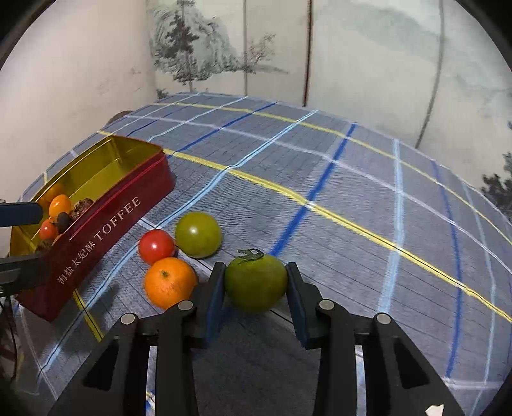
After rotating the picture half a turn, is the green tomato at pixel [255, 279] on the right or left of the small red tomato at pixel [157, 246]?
left
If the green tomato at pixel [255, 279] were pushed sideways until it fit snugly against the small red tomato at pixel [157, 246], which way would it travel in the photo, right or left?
left
